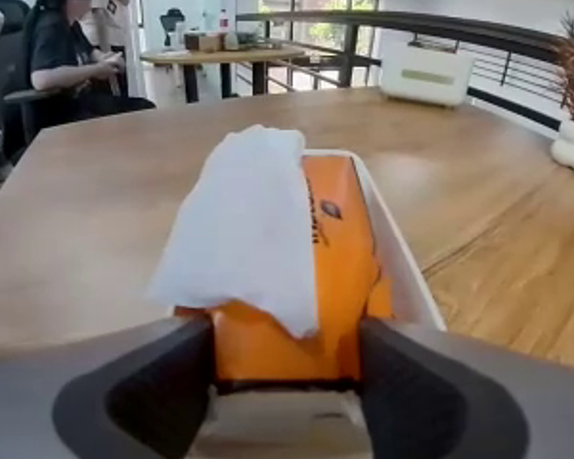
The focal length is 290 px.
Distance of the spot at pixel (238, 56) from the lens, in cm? The camera is 140.3 centimetres from the spot at pixel (238, 56).
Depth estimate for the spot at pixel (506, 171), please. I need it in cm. Approximately 38.8 centimetres.
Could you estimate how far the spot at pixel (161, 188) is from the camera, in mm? Around 322 millimetres.
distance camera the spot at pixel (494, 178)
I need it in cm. About 36.6 centimetres.
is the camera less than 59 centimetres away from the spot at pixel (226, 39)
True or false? false
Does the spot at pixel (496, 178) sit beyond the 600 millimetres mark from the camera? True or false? false
